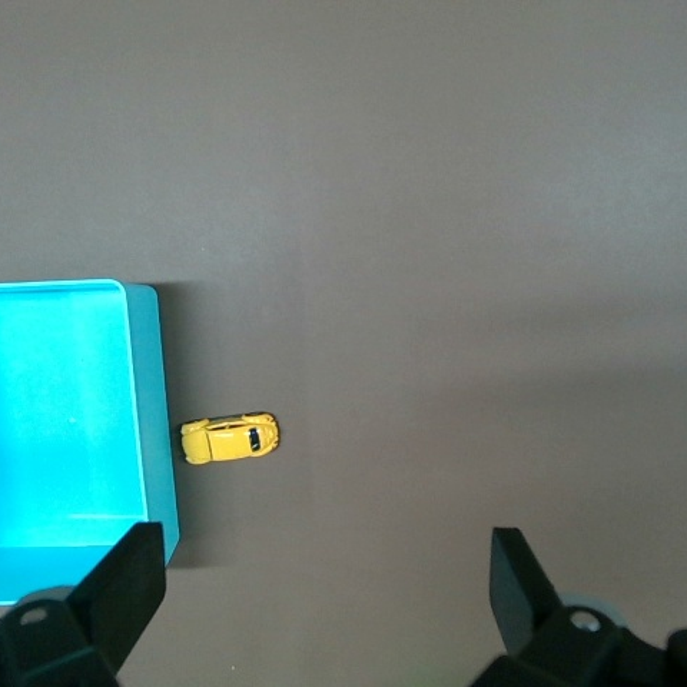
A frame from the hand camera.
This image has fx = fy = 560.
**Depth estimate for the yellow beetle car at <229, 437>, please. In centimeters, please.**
60.0 centimeters

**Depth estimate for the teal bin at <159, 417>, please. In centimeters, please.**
59.3 centimeters

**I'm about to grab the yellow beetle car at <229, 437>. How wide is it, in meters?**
0.048 meters

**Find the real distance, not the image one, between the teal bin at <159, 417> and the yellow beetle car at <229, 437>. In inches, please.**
3.0 inches

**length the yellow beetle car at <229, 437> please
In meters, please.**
0.110 meters

